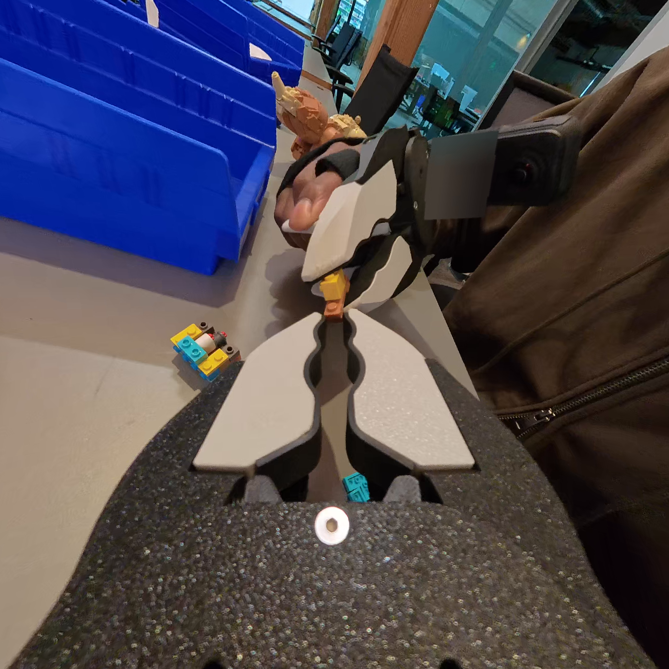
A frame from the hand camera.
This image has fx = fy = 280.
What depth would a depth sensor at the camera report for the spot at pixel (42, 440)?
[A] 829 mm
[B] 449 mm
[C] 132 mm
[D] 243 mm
C
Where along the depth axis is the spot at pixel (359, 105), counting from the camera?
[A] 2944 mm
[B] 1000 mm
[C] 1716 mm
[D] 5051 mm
B
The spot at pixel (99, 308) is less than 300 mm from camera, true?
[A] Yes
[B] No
A
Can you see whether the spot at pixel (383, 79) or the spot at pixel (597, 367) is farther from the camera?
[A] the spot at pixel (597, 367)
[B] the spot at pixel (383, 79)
B
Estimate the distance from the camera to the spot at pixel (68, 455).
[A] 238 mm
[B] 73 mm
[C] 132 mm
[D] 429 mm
C
